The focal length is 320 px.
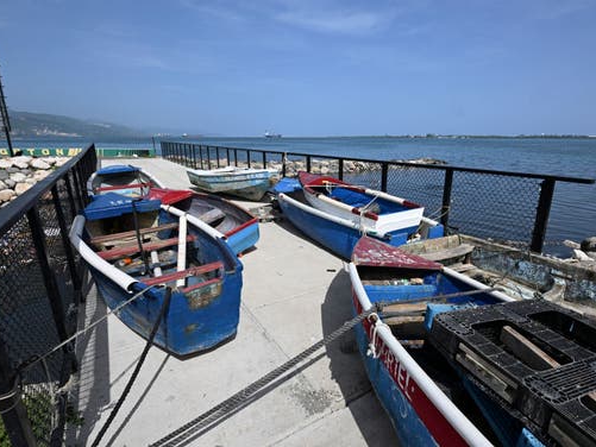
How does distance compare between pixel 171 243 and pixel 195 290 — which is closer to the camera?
pixel 195 290

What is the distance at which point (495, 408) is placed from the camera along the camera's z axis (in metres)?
1.62

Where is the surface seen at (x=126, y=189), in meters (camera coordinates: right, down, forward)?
(-3.75, -0.76, 7.59)

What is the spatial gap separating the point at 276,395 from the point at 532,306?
1.96 m

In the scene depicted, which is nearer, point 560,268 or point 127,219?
point 560,268

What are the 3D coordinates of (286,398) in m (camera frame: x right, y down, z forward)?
(-0.08, 1.33, 2.47)

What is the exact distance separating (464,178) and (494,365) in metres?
6.51

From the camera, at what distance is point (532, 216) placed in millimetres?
4626

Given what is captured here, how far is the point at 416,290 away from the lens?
2.99m

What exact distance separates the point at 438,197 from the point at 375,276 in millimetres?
5236

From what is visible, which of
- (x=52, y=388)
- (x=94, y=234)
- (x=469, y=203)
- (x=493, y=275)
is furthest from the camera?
(x=469, y=203)

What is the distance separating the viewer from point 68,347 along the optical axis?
2810 mm

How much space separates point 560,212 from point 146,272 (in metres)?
15.2

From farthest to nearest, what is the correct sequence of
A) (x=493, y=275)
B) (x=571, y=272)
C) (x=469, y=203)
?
(x=469, y=203), (x=493, y=275), (x=571, y=272)

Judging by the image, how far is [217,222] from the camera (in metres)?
5.84

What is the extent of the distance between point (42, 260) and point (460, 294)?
3.16 metres

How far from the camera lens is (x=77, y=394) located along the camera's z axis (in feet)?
8.64

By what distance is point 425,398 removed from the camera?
1.54 meters

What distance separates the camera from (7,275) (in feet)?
7.14

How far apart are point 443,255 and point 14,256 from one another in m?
4.01

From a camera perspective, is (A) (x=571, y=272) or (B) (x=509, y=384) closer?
(B) (x=509, y=384)

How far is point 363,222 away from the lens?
464 cm

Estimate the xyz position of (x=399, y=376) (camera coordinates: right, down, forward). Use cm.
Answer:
(58, 87, 178)
